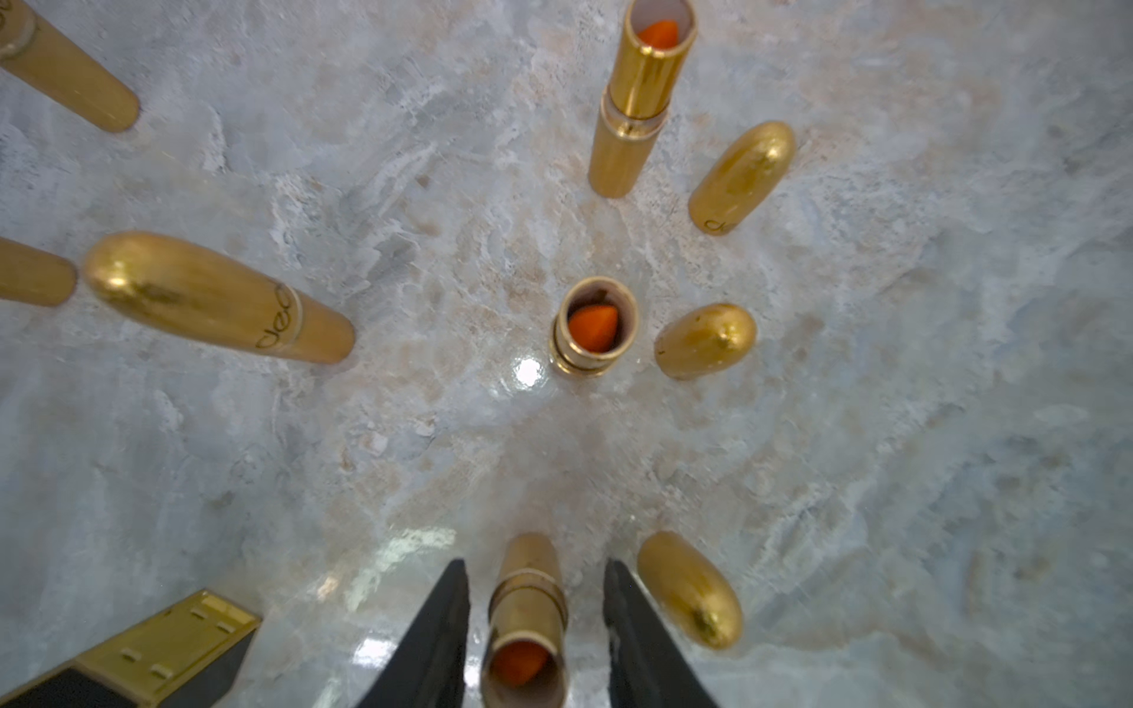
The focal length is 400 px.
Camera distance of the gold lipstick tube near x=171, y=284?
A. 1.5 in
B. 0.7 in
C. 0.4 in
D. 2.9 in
D. 2.9 in
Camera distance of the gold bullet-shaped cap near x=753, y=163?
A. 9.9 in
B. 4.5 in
B. 4.5 in
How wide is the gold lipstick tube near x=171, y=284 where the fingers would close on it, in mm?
18 mm
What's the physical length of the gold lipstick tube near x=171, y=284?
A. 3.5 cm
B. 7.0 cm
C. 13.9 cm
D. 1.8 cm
B. 7.0 cm
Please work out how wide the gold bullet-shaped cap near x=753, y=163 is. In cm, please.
1.8 cm
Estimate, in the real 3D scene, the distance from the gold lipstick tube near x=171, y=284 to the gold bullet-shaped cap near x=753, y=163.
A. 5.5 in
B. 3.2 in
A. 5.5 in
